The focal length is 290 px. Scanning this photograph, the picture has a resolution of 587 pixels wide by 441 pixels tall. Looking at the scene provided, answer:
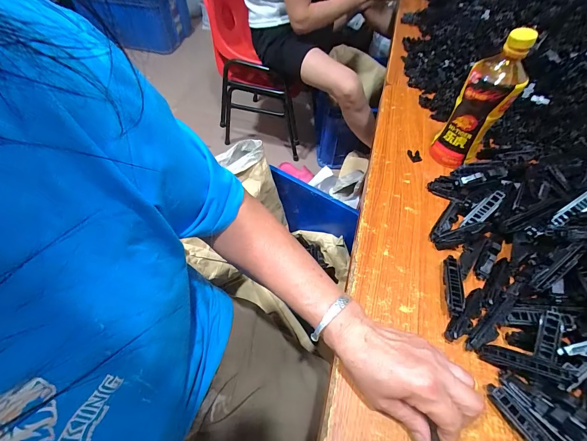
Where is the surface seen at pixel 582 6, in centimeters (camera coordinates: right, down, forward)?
(48.9, -36.2, 49.2)

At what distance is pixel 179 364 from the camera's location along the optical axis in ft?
1.01

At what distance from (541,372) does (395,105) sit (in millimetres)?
505

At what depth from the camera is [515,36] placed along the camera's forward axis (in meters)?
0.35

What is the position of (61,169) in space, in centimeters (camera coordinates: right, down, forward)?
(-13.7, -3.0, 17.1)

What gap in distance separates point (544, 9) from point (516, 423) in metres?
0.66

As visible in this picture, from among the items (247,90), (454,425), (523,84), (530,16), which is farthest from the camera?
(247,90)

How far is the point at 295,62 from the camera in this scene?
39.35 inches

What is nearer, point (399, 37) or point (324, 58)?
point (399, 37)

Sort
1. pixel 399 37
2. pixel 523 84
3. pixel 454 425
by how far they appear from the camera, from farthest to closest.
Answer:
pixel 399 37 → pixel 523 84 → pixel 454 425

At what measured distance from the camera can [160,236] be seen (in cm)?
25.8

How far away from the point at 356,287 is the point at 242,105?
3.541ft

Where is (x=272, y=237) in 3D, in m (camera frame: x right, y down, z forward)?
(-0.023, 0.019, 0.331)

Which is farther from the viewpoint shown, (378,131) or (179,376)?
(378,131)

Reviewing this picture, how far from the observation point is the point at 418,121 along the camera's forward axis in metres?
0.57

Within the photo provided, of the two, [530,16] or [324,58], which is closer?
[530,16]

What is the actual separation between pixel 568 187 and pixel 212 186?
0.48 metres

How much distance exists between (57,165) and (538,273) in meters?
0.48

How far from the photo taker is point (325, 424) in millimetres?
291

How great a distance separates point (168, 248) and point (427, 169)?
42.8 cm

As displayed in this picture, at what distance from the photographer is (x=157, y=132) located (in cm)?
23.1

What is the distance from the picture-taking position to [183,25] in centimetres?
206.7

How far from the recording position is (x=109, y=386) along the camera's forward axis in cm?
23.2
